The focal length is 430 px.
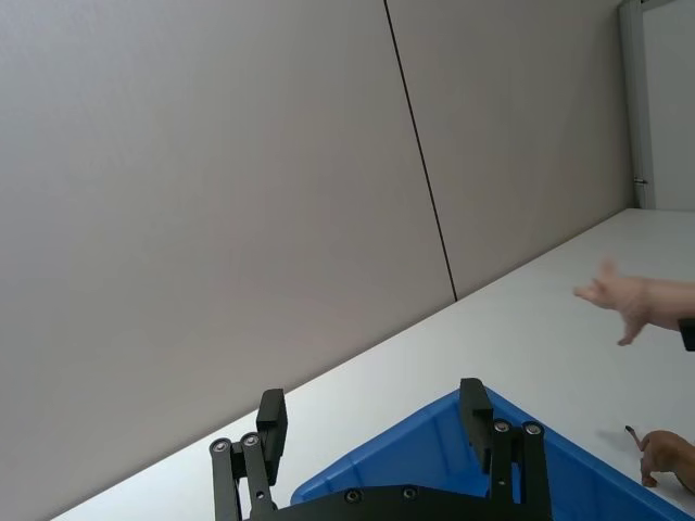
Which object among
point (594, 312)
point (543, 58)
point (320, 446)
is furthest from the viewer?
point (543, 58)

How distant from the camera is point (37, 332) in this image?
16.63 inches

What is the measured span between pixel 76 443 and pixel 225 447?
0.409 m

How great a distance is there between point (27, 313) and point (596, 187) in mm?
843

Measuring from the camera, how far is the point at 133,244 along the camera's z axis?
1.491ft

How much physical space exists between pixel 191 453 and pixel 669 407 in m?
0.478

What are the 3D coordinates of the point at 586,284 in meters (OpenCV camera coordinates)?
(0.330, 0.043, 0.590)

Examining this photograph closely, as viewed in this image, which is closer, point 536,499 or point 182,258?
point 536,499

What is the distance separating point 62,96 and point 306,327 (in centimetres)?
36.5

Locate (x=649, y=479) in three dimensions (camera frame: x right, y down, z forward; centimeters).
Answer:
(21.7, 16.2, 30.6)

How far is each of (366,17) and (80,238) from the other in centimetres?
41.7

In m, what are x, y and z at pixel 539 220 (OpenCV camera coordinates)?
(0.315, -0.055, 0.708)

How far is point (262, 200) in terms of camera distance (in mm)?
509

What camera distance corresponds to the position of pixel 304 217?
53.6 cm

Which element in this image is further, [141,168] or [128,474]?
[128,474]

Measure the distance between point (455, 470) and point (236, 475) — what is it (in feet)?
0.872

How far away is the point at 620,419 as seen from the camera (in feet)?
1.219

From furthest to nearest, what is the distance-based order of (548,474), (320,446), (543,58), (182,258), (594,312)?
1. (543,58)
2. (594,312)
3. (182,258)
4. (320,446)
5. (548,474)

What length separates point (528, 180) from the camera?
682 mm

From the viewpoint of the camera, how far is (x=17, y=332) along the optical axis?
41.5 centimetres

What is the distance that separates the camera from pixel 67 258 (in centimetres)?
42.9

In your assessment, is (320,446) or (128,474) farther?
(128,474)

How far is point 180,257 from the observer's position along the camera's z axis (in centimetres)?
47.7
